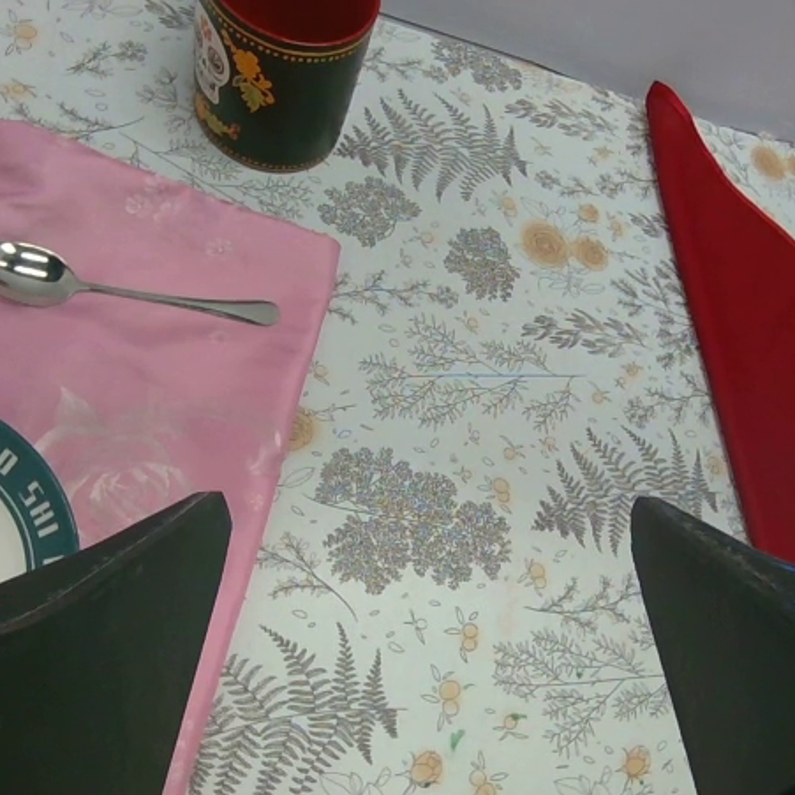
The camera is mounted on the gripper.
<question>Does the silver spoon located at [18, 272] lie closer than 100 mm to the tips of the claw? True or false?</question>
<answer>false</answer>
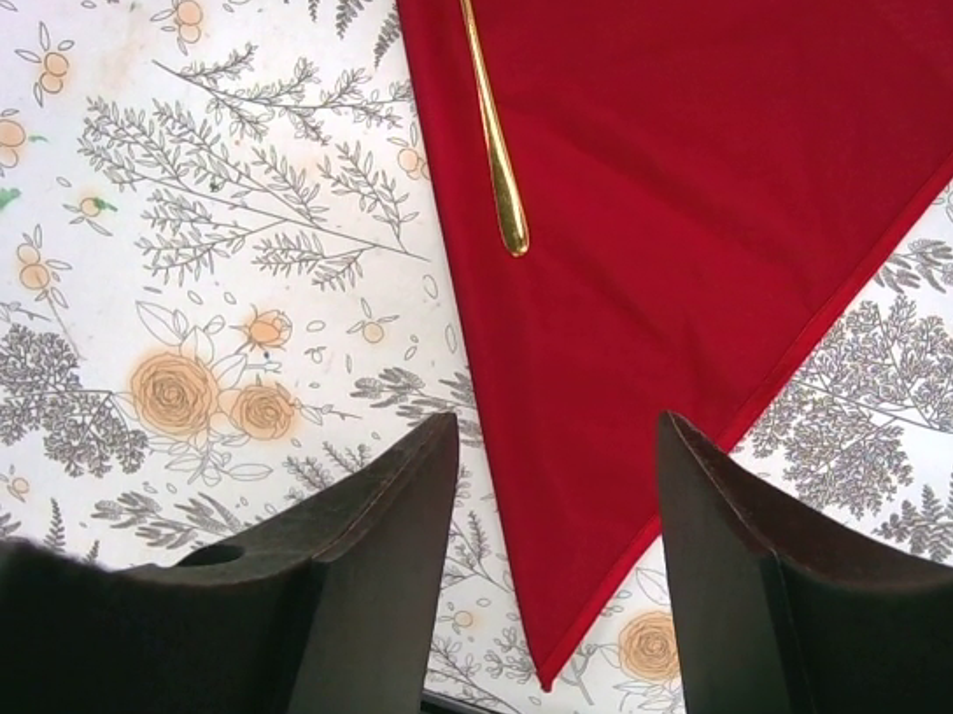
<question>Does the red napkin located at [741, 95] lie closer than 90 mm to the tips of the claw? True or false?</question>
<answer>false</answer>
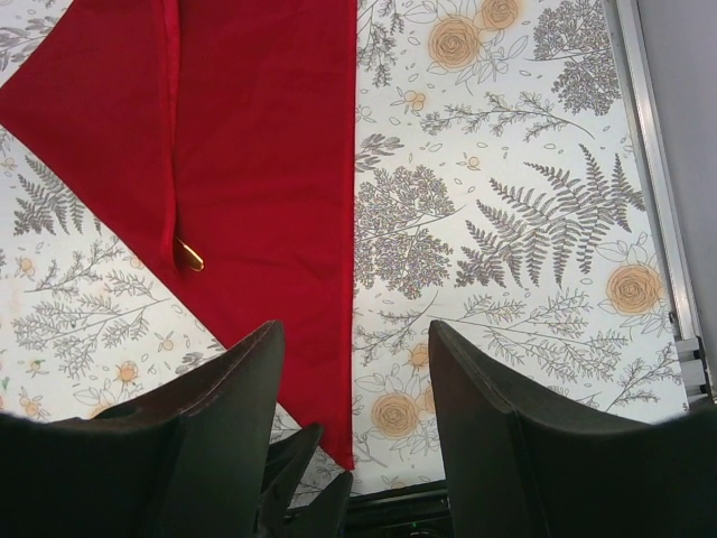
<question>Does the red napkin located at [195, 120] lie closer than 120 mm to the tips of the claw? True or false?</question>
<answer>false</answer>
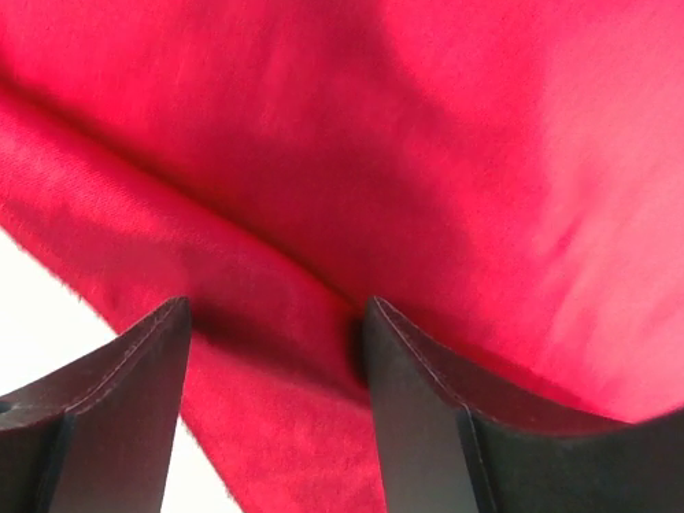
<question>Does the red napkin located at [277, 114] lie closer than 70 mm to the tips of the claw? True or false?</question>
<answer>true</answer>
